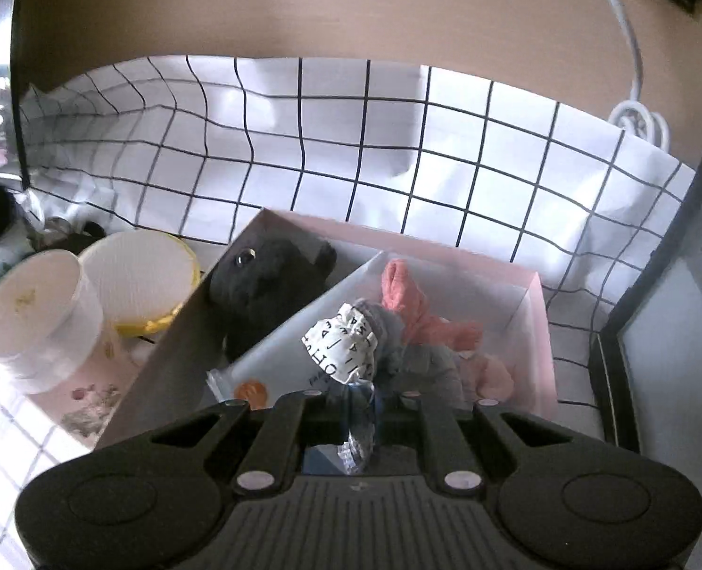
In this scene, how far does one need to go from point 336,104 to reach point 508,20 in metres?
0.142

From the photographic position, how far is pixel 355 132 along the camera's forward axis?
24.9cm

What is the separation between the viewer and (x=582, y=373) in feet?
0.764

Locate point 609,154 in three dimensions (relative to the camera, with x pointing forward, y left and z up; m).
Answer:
(0.176, -0.169, 0.087)

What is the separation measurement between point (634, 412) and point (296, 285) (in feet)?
0.773

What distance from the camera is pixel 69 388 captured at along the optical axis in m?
0.117

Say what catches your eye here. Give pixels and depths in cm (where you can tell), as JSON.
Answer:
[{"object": "checked cloth", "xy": [336, 131], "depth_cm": 24.8}, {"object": "diagonal white divider", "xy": [306, 316]}, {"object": "dark plush toy", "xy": [268, 282], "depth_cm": 17.1}, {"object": "coral-pink cloth", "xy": [402, 292], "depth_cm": 17.5}, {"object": "white letter-printed cloth", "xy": [342, 347], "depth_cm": 11.9}]

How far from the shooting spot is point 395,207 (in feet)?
0.944

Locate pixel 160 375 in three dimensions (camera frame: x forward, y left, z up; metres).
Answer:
(0.143, 0.088, -0.041)

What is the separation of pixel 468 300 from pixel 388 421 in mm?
168

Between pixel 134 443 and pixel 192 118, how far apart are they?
293 mm

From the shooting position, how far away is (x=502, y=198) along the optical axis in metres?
0.247

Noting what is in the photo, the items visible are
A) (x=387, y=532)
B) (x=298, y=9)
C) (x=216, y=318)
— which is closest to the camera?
(x=387, y=532)

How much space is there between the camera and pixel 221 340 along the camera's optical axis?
19.3cm

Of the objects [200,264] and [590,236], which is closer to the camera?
[590,236]

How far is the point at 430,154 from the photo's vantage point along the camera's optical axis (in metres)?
0.255

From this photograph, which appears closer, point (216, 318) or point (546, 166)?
point (216, 318)

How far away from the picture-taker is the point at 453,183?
0.851 ft
